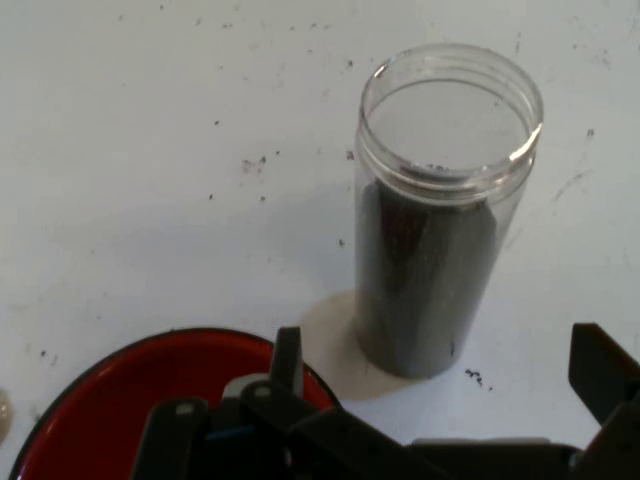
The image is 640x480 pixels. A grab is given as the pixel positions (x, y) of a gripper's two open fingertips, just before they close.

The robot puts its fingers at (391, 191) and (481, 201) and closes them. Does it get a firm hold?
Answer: No

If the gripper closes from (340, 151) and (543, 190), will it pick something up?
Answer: Yes

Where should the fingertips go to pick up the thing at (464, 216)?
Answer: [[332, 154], [553, 185]]

